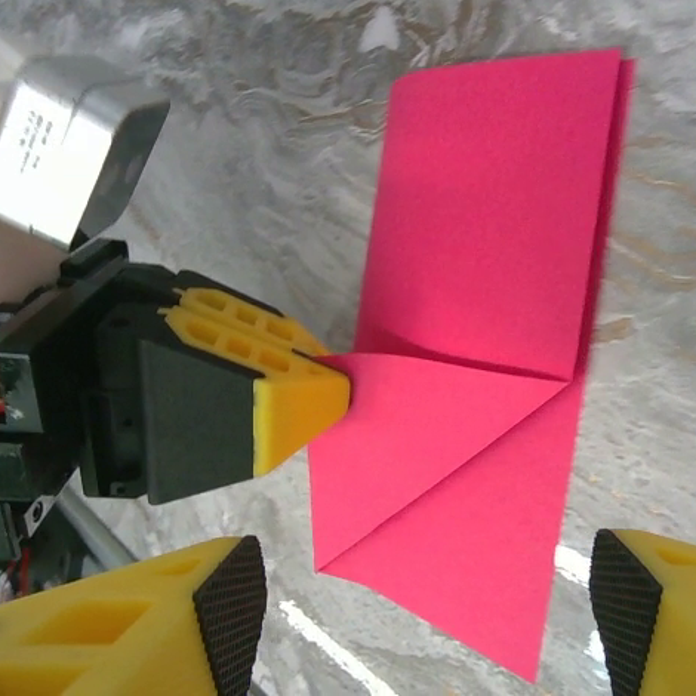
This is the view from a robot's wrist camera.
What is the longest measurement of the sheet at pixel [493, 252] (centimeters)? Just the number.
19.4

